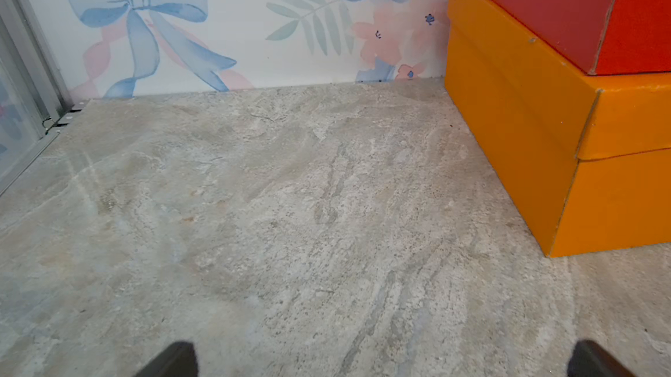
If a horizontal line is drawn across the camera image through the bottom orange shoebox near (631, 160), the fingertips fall below it.
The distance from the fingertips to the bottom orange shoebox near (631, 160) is 188 millimeters.
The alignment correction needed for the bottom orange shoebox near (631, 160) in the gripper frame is 137 millimeters to the right and 23 millimeters down.
